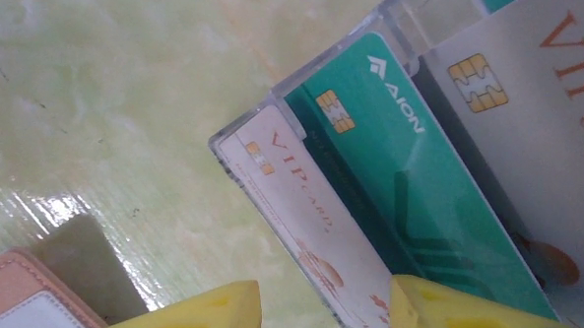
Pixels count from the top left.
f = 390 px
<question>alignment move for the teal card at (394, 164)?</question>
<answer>Right by 1.6 centimeters, then up by 3.0 centimeters.</answer>
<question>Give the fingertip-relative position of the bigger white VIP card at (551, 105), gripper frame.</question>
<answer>Right by 3.9 centimeters, then up by 5.0 centimeters, then back by 0.6 centimeters.</answer>
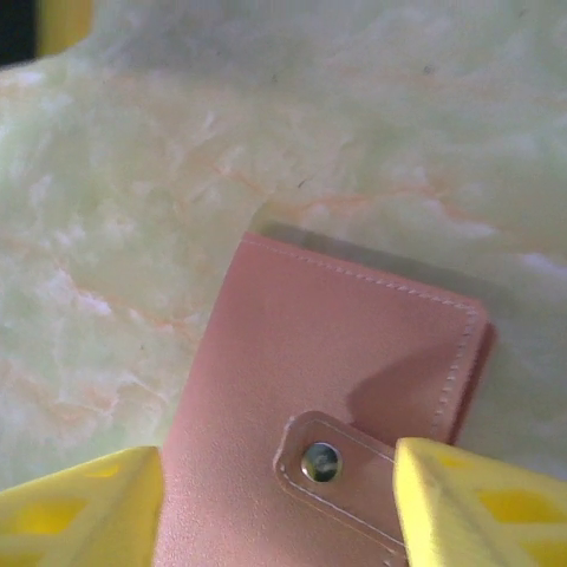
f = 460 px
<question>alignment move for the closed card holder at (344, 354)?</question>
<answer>Right by 1.8 centimeters, then up by 0.2 centimeters.</answer>
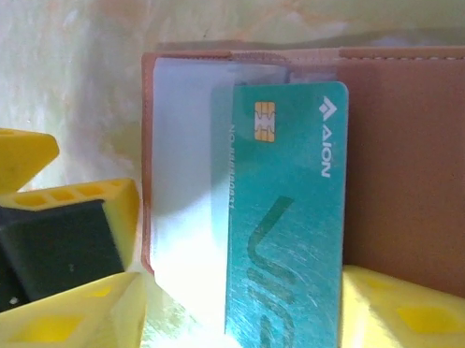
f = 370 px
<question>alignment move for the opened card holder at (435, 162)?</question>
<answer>Right by 4.4 centimeters, then up by 3.4 centimeters.</answer>
